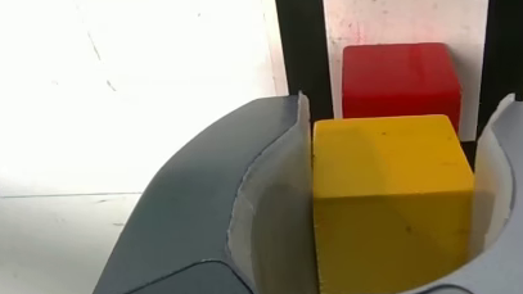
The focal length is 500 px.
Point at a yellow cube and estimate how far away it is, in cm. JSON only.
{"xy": [397, 216], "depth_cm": 11.7}
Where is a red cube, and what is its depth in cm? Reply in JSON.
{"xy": [392, 78], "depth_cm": 17.5}
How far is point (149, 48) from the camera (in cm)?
20.6
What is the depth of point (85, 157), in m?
0.240
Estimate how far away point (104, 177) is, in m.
0.247
